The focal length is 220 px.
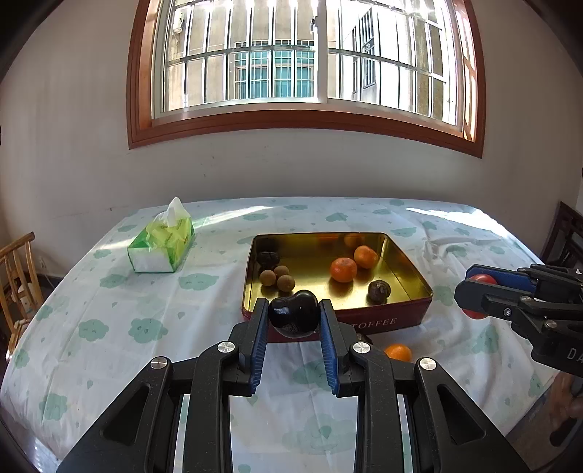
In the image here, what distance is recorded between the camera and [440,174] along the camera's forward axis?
30.46 inches

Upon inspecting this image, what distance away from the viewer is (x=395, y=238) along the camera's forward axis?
47.2 cm

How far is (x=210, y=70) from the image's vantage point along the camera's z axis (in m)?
0.721

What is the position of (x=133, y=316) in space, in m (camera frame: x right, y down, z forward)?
(-0.235, 0.103, 0.258)

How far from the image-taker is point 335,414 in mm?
167

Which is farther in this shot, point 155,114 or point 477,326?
point 155,114

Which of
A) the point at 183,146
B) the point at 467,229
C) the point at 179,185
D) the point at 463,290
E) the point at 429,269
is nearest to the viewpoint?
the point at 463,290

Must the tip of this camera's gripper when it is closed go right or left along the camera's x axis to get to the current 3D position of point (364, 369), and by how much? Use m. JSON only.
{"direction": "right", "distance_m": 0.027}

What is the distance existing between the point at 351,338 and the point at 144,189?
95.7 centimetres

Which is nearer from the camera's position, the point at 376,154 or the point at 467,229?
the point at 467,229

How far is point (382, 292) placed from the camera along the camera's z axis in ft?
0.967

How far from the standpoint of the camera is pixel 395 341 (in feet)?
0.786

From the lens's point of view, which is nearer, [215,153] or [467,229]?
[467,229]

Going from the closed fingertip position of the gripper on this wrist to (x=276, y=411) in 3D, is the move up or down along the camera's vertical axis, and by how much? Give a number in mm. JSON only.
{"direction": "down", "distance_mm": 121}

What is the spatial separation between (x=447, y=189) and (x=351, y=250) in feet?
2.483

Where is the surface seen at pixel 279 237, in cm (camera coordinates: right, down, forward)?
(-2.3, -1.5, 37.5)

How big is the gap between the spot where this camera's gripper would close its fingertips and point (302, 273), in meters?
0.232

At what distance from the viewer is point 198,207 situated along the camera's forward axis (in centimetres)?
61.6

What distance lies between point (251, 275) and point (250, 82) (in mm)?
884

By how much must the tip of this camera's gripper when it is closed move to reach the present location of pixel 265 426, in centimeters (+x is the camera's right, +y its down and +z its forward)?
(-2.5, 13.0, 2.4)

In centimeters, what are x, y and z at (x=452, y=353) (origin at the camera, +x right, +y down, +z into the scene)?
(20.4, 13.7, 20.9)

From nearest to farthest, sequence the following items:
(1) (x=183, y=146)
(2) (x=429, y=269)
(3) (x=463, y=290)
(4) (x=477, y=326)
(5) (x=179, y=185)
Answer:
(3) (x=463, y=290) → (4) (x=477, y=326) → (2) (x=429, y=269) → (1) (x=183, y=146) → (5) (x=179, y=185)

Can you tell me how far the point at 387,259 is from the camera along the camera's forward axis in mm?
383

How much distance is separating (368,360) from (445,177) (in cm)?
101.2

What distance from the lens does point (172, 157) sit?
2.317 feet

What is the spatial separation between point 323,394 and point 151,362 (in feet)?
0.597
